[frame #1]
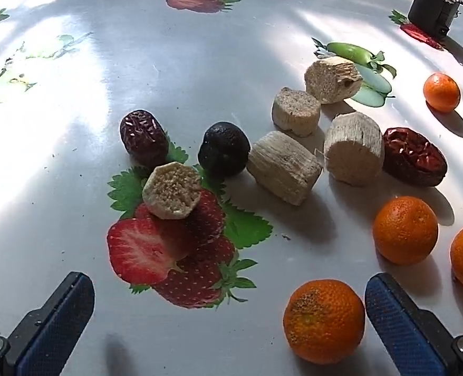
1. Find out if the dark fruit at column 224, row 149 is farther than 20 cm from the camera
no
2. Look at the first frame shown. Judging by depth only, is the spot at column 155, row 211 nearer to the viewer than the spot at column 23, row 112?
yes
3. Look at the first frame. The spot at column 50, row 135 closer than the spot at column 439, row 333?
no
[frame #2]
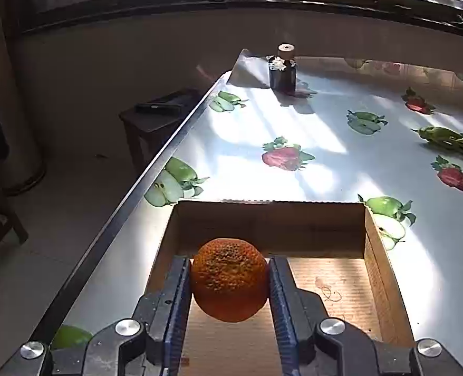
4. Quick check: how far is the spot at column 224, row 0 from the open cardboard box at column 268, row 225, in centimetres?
119.4 cm
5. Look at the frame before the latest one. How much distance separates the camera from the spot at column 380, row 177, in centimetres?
17.5 cm
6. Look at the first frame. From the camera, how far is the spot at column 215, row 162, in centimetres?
15.4 cm
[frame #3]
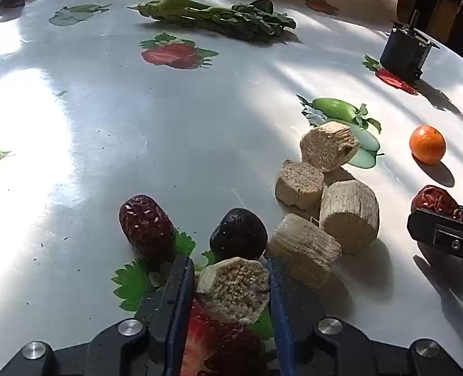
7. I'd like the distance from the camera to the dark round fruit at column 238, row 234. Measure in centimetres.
14.1 cm
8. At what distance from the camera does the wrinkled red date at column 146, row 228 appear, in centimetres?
13.8 cm
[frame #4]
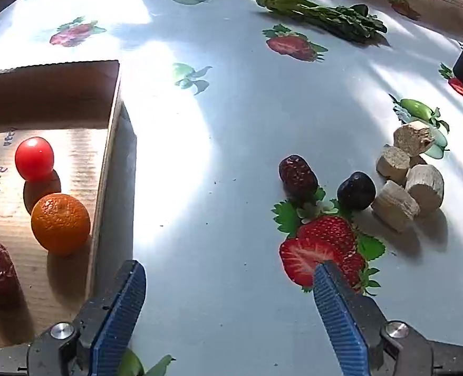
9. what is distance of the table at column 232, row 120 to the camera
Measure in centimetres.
25.9 cm
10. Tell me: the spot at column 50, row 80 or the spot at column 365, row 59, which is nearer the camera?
the spot at column 50, row 80
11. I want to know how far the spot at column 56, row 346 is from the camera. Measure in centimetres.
6.8 cm
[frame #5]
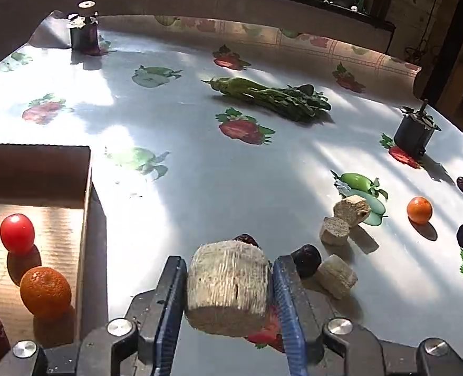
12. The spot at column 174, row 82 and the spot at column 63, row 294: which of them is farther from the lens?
the spot at column 174, row 82
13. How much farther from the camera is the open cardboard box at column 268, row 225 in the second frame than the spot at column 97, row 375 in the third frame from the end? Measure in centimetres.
28.4 cm
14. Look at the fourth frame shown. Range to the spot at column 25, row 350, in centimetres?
6.9 cm
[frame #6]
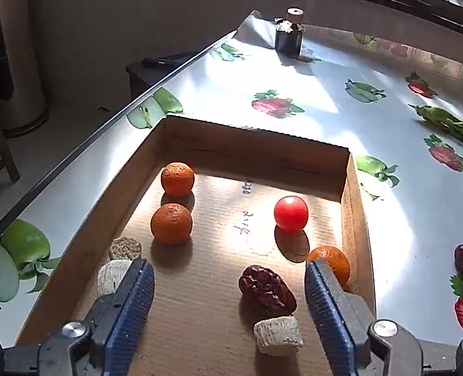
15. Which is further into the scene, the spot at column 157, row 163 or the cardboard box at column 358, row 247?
the spot at column 157, row 163
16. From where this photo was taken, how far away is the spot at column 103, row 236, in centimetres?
24.7 cm
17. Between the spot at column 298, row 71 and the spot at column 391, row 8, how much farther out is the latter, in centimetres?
46.2 cm
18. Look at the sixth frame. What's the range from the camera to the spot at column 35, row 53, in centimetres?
164.7 cm
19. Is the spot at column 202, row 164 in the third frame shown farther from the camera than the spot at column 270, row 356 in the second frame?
no
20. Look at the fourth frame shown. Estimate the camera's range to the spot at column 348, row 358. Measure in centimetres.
7.4 cm
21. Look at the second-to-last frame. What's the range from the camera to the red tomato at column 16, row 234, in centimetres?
19.9 cm
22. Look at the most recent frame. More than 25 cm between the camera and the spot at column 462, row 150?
yes
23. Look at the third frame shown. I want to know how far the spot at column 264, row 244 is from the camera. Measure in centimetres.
14.5 cm
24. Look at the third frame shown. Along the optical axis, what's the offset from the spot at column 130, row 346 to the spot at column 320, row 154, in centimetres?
12.4 cm
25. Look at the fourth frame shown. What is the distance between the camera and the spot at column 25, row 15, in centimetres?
35.4 cm
